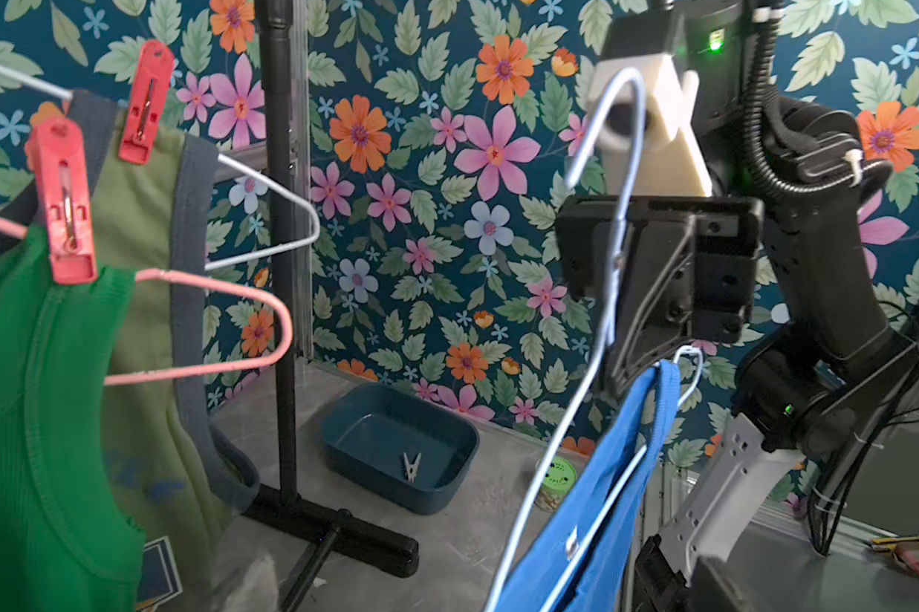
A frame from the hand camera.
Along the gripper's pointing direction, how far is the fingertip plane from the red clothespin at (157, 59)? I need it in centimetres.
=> 20.2 cm or so.
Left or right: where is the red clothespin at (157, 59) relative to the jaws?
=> I'm going with left.
